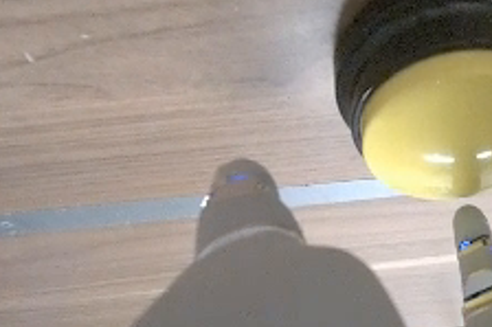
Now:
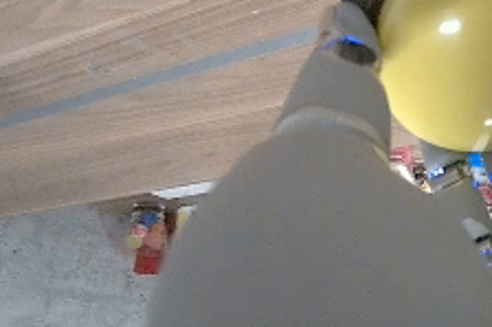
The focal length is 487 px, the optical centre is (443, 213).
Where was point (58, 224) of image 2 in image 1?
out of view
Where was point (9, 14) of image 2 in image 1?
out of view
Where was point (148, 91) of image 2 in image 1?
out of view
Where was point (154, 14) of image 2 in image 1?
out of view
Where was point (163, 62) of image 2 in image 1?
out of view
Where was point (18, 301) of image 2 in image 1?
out of view
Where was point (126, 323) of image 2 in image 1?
out of view
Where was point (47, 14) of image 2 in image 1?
out of view
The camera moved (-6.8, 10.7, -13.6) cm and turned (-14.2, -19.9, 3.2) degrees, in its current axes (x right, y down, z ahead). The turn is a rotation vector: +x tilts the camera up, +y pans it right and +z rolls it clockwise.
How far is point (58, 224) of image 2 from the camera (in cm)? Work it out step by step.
In image 1: out of view, so can't triangulate
Depth by eye ≈ 105.2 cm
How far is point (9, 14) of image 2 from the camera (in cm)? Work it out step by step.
In image 1: out of view, so can't triangulate
Depth by eye ≈ 40.0 cm
